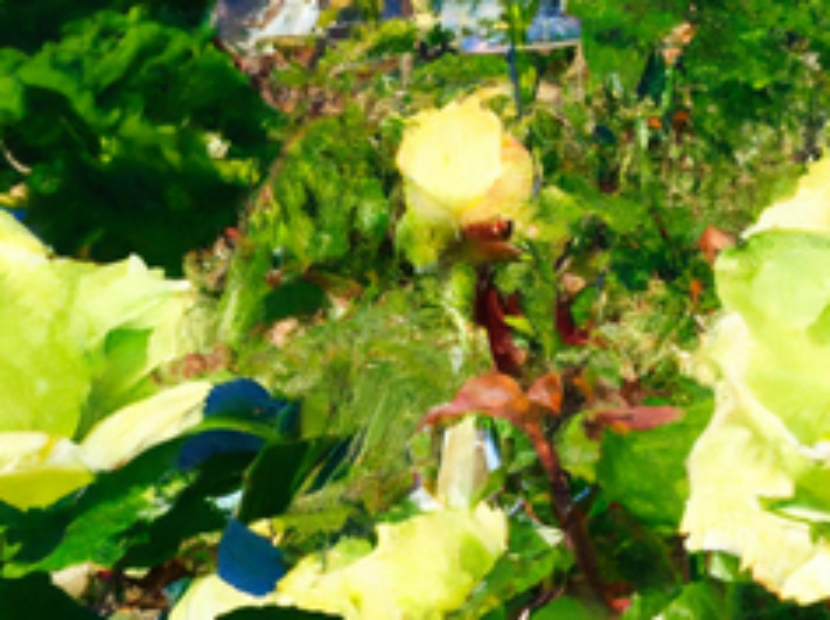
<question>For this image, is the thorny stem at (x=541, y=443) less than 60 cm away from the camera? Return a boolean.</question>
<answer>true</answer>
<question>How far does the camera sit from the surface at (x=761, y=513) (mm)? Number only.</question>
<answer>345</answer>
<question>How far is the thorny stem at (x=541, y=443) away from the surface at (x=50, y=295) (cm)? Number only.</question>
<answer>10.0</answer>
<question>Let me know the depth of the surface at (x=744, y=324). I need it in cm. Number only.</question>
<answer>34.6</answer>
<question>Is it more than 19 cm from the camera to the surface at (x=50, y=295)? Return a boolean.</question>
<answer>true</answer>
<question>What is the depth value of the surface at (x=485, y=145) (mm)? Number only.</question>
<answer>455</answer>
